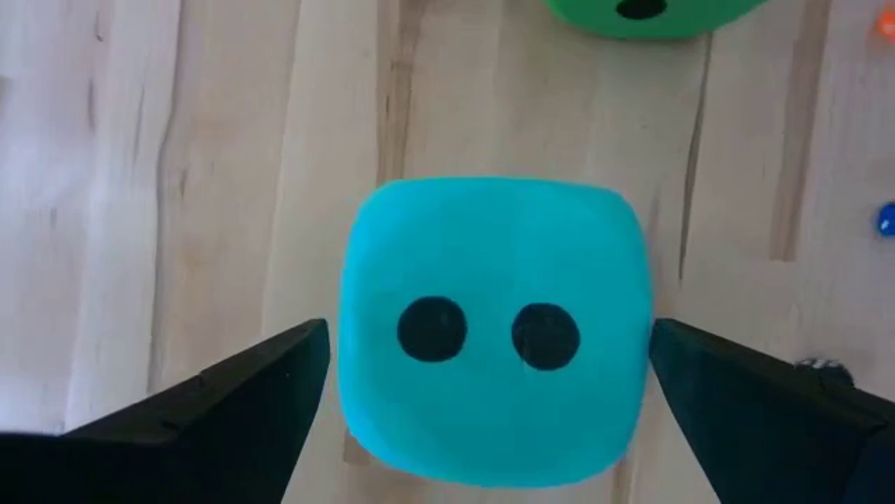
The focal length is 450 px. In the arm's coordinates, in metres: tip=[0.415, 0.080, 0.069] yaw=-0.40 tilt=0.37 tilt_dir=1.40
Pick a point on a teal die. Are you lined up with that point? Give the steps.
Teal die: pixel (492, 349)
Going straight down, the gripper lands at: (493, 335)
Gap right in the picture ~ -0.001 m
Gap up in the picture ~ -0.004 m
Picture right, in the arm's axes = (cos(yaw), sin(yaw)) = (cos(-0.40), sin(-0.40)) = (0.921, -0.389)
Picture up, in the arm's axes = (-sin(yaw), cos(yaw)) = (0.389, 0.921)
Move = gap right * picture right + gap up * picture up = -0.001 * (0.921, -0.389) + (-0.004) * (0.389, 0.921) = (-0.002, -0.003) m
Goal = tip + move = (0.415, 0.080) + (-0.002, -0.003) = (0.413, 0.077) m
Distance to move = sqrt((-0.002)**2 + (-0.003)**2) = 0.004 m
Lined up (within 0.02 m)? 0.004 < 0.02, so yes
